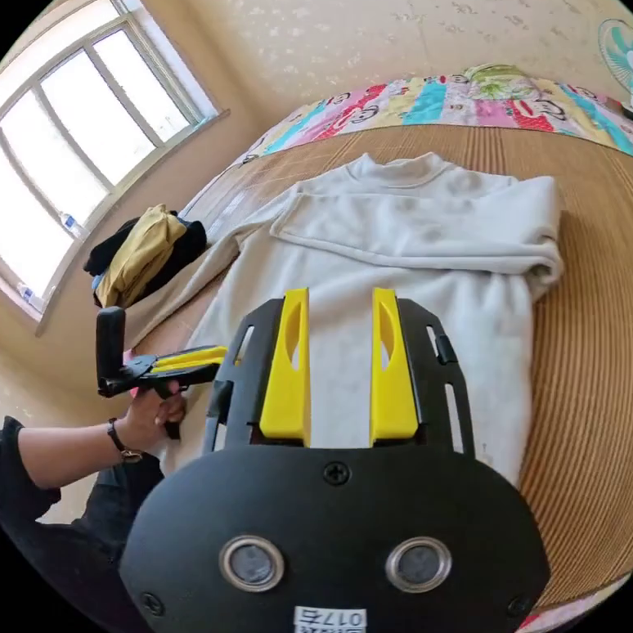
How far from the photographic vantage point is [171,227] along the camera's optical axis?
0.540 m

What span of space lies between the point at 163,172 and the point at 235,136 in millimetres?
716

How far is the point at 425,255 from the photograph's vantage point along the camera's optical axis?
0.855 feet

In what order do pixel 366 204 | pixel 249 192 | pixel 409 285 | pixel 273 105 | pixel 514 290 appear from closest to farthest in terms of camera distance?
pixel 514 290, pixel 409 285, pixel 366 204, pixel 249 192, pixel 273 105

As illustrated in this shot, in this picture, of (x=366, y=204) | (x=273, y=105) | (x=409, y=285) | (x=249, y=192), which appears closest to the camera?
(x=409, y=285)

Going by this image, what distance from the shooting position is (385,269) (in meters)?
0.287

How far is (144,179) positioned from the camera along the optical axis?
3.877 feet

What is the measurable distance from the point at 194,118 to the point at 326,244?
7.505 ft

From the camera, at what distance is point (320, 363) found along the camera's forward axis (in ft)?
0.918

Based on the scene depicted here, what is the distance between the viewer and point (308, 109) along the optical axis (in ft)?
3.976

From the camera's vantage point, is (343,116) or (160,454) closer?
(160,454)

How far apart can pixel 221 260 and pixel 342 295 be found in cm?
30.2

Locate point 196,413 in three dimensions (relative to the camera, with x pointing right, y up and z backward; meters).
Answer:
(-0.187, -0.152, -0.315)

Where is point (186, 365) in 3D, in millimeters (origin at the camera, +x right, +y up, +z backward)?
(-182, -70, -289)

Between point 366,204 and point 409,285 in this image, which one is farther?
point 366,204

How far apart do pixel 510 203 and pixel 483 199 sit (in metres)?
0.046

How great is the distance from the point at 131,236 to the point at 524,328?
99.8 cm

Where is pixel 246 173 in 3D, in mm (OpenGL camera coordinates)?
(-329, 636, -884)

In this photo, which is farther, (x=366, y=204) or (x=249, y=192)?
(x=249, y=192)

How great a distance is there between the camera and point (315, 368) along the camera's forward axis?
27.9 centimetres

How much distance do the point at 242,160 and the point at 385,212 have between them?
1.178m

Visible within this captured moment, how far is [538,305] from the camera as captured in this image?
0.186m

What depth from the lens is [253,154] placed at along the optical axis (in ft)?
3.493
